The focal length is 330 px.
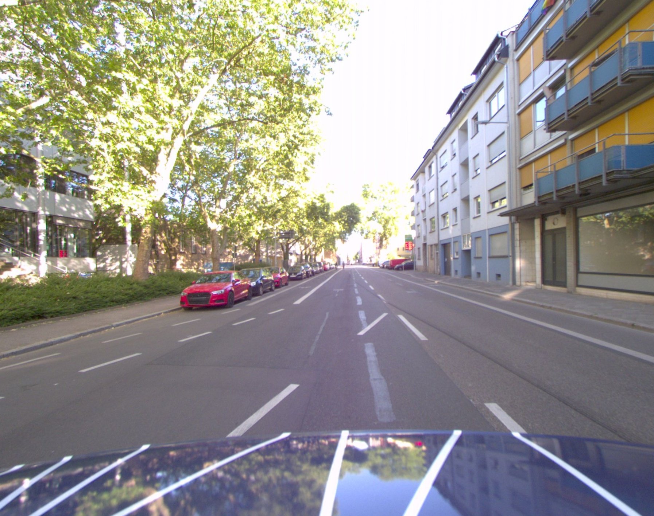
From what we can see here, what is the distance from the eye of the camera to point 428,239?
36.5 metres

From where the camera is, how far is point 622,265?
476 inches

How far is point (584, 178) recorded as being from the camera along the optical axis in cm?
980

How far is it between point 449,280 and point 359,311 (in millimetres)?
15835

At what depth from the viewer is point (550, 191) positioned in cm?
1156

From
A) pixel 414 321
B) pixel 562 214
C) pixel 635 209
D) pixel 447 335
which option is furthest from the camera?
pixel 562 214

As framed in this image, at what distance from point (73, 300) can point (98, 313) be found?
870 mm

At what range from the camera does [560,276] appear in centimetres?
1336

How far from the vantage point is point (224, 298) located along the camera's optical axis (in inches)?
486

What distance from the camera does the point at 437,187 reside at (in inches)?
1281

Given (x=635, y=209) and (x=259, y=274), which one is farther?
(x=259, y=274)

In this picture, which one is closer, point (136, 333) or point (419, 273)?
point (136, 333)

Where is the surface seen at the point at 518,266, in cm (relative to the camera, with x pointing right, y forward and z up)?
(994, 1653, -45)

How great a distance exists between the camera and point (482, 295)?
15606 millimetres

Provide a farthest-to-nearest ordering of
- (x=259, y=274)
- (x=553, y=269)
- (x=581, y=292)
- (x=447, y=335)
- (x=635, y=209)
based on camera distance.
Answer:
(x=259, y=274), (x=553, y=269), (x=581, y=292), (x=635, y=209), (x=447, y=335)

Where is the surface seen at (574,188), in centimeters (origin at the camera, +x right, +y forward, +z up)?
(803, 1028, 223)

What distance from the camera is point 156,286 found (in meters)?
15.2

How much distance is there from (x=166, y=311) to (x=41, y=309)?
357cm

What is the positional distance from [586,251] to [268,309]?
12337 mm

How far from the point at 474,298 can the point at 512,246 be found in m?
4.80

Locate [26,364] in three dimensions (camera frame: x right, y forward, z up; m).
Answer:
(-5.71, 6.70, -2.05)

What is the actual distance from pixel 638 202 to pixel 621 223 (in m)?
3.20

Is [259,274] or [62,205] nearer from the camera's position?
[259,274]
